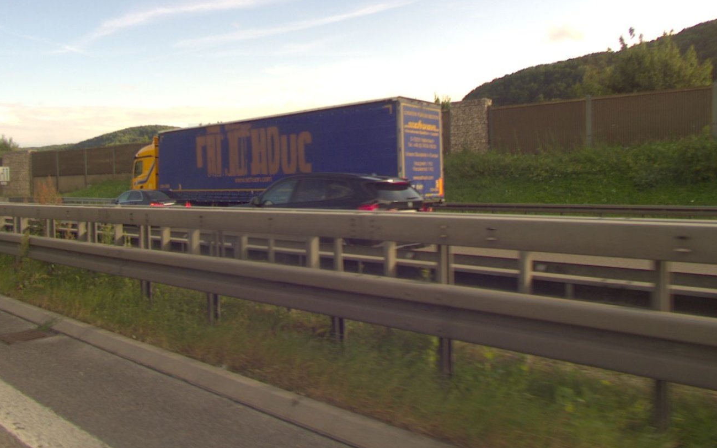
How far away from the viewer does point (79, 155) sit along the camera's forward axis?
56471mm

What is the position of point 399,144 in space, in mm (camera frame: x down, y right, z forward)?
(-2357, 1237, 16711)

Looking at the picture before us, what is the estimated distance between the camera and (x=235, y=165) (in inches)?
846

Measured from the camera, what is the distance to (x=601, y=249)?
3.06m

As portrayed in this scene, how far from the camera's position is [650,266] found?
3059 mm

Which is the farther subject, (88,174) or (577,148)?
(88,174)

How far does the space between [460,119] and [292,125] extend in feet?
21.1

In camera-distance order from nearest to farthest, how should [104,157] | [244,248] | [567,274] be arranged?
1. [567,274]
2. [244,248]
3. [104,157]

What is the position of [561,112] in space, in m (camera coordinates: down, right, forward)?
(-5.42, 10.05, 27.72)

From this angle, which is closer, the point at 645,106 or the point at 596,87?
the point at 645,106

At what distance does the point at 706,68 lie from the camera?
83.1 ft

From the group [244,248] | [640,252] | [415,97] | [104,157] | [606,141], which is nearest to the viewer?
[640,252]

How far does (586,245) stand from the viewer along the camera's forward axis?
3096 millimetres

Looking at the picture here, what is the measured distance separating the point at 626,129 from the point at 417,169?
14.7 m

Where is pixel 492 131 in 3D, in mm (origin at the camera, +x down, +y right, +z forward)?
(-2859, 4230, 17597)

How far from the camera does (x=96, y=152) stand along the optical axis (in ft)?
179

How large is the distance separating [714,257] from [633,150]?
24927 millimetres

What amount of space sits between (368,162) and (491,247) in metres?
14.2

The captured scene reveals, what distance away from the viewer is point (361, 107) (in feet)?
57.1

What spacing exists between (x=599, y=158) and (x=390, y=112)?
12345 mm

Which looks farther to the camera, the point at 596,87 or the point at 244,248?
the point at 596,87

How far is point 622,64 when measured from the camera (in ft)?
95.0

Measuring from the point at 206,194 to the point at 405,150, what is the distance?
10.1 meters
